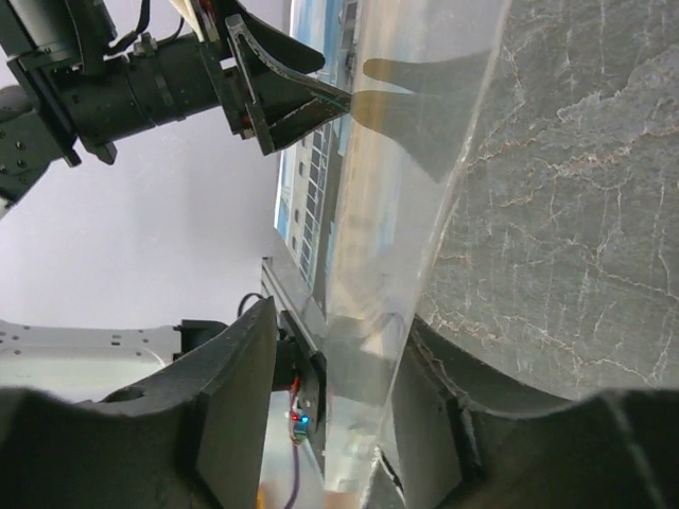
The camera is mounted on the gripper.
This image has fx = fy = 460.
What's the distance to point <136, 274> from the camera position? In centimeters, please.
roughly 79.2 centimeters
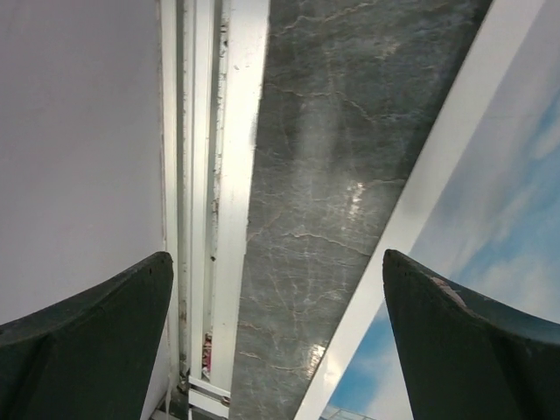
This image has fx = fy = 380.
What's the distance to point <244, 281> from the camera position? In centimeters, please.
roughly 22.6 centimeters
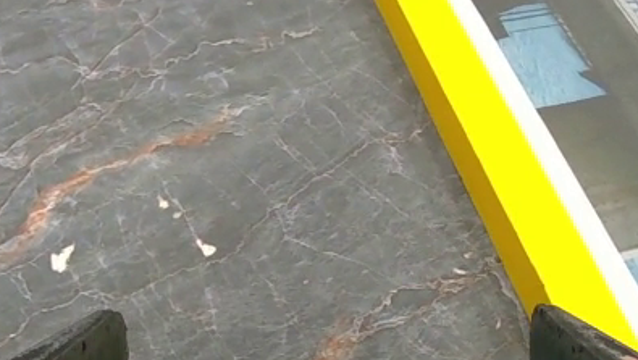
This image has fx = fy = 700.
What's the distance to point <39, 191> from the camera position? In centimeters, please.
roughly 24.7 centimeters
